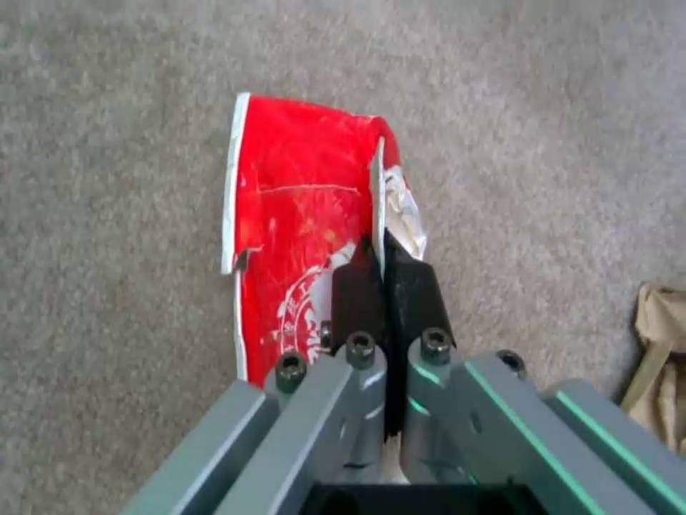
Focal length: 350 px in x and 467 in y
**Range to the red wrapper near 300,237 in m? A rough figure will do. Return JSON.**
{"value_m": 0.14}

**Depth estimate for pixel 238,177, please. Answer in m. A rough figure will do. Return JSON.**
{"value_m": 0.14}

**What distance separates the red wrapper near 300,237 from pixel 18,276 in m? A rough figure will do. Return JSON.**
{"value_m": 0.11}

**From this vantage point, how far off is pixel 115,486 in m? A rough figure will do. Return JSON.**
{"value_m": 0.14}

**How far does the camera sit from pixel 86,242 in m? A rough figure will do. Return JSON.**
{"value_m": 0.14}

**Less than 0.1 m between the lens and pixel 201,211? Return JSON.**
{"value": false}

